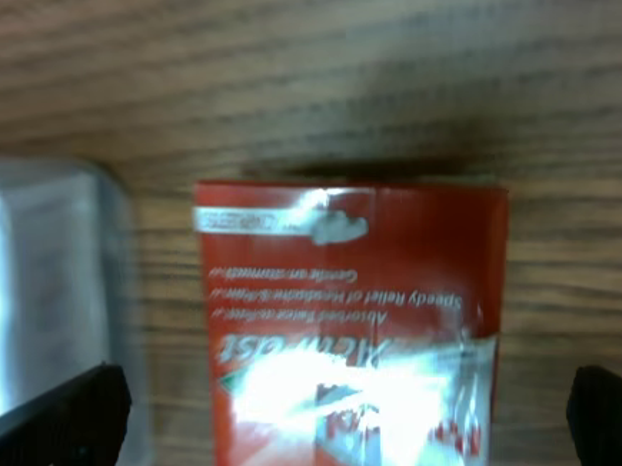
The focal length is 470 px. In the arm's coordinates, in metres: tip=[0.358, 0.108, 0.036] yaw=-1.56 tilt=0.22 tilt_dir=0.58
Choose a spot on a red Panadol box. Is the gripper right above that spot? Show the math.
Red Panadol box: at (353, 268)
Going straight down, the gripper lands at: (341, 390)
Error right in the picture ≈ 0.002 m
Error up in the picture ≈ 0.026 m
Picture right, in the arm's axes = (cos(yaw), sin(yaw)) = (cos(-1.56), sin(-1.56)) = (0.011, -1.000)
Picture up, in the arm's axes = (-sin(yaw), cos(yaw)) = (1.000, 0.011)
Move = error right × picture right + error up × picture up = 0.002 × (0.011, -1.000) + 0.026 × (1.000, 0.011) = (0.026, -0.002) m
Target = tip + move = (0.358, 0.108) + (0.026, -0.002) = (0.384, 0.106) m
Length of the move = √(0.026² + (-0.002)²) = 0.026 m
Lined up (within 0.02 m)? 0.026 ≥ 0.02, so no
